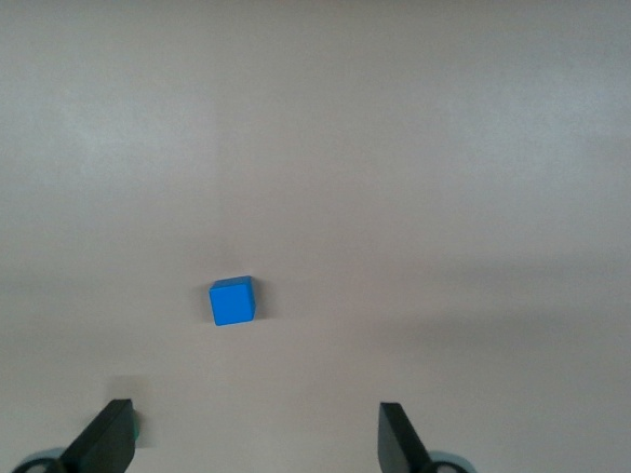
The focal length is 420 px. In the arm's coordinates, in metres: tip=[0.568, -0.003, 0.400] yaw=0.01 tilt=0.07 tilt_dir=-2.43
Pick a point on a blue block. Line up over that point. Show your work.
Blue block: pixel (233, 305)
Going straight down, the gripper lands at: (292, 257)
Gap right in the image ≈ -0.073 m
Gap up in the image ≈ -0.053 m
Image right, in the arm's axes = (cos(yaw), sin(yaw)) = (cos(0.01), sin(0.01)) = (1.000, 0.010)
Image up, in the arm's axes = (-sin(yaw), cos(yaw)) = (-0.010, 1.000)
Move = gap right × image right + gap up × image up = -0.073 × (1.000, 0.010) + (-0.053) × (-0.010, 1.000) = (-0.072, -0.054) m
New position = tip + move = (0.568, -0.003) + (-0.072, -0.054) = (0.496, -0.057) m
Length of the move = √((-0.072)² + (-0.054)²) = 0.090 m
Lined up to begin with (within 0.02 m)? 0.090 ≥ 0.02, so no
